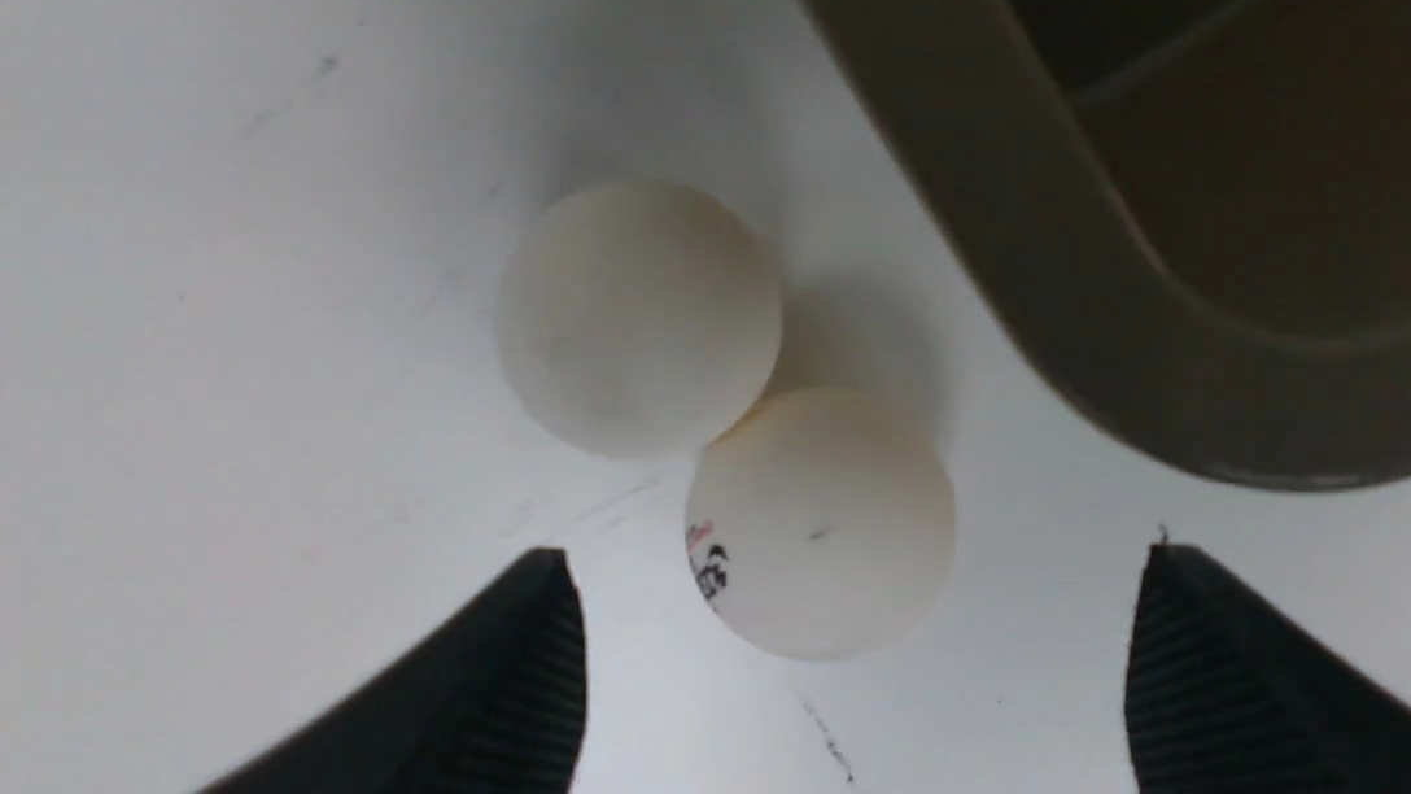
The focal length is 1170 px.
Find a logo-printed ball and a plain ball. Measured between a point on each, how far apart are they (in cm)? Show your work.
Logo-printed ball: pixel (820, 523), depth: about 16.2 cm
Plain ball: pixel (641, 315), depth: about 15.2 cm
Difference across the image: about 3.7 cm
Depth difference = 16.2 - 15.2 = 1.0 cm
Distance = sqrt(difference across the image^2 + depth difference^2) = sqrt(3.7^2 + 1.0^2) = 3.8 cm
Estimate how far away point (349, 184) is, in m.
0.179
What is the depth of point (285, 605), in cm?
18.6
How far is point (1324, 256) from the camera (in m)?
0.127
